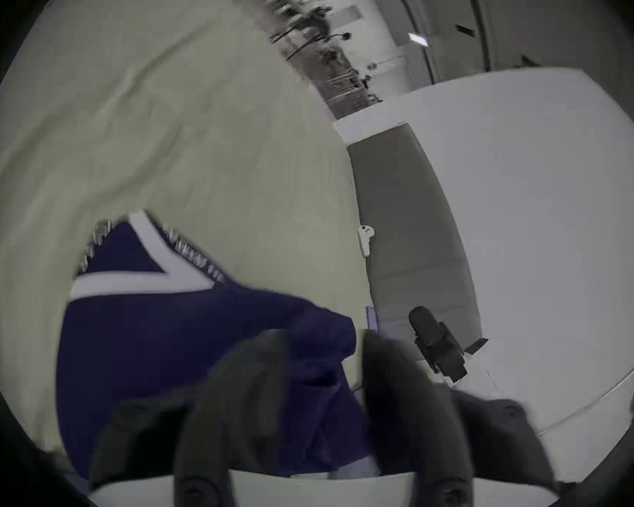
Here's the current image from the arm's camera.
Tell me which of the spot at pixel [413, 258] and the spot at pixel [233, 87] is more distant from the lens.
spot at pixel [413, 258]

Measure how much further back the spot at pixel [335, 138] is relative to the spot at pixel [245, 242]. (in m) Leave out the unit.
0.601

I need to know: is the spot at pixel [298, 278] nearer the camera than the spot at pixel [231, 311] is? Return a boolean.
False

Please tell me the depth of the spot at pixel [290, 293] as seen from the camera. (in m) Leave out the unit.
0.337

